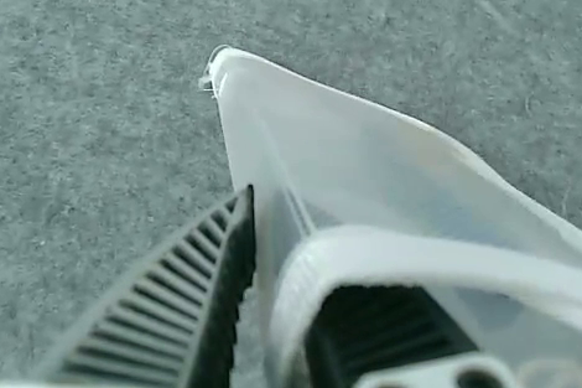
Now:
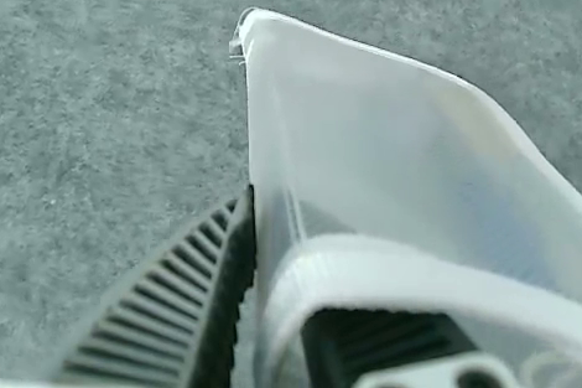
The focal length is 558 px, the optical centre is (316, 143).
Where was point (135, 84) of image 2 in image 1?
[122, 133]
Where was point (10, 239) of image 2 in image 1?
[1, 279]
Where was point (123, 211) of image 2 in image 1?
[108, 250]
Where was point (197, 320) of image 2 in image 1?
on the gripper
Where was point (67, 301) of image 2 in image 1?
[53, 336]
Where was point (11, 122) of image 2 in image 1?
[6, 168]
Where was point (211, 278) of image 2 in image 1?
on the gripper
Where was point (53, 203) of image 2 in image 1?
[43, 244]
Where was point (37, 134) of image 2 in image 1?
[30, 180]
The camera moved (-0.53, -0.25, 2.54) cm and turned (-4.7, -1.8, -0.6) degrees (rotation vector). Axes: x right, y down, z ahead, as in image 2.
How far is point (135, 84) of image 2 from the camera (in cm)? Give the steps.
Same point in image 1: (122, 133)
Lens distortion: small
Corrected for the turn = (122, 133) rotated by (4.7, 1.8, 0.6) degrees = (141, 85)
Disparity in x = 141 − 135 = 6 px, too small to triangulate
Depth by eye ≈ 27.4 cm
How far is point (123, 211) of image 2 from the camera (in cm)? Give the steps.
Same point in image 1: (108, 250)
Lens distortion: small
Corrected for the turn = (108, 250) rotated by (4.7, 1.8, 0.6) degrees = (129, 200)
Disparity in y = 200 − 211 = -11 px
Pixels from centre = 200 − 143 = 57 px
Depth = (focal length × move down − pixels from centre × move ahead) / disparity = (558 × (-0.25) − 57 × 2.54) / (-11) = (-139.5 − 144.78) / (-11) = -284.28 / (-11) = 25.8 cm
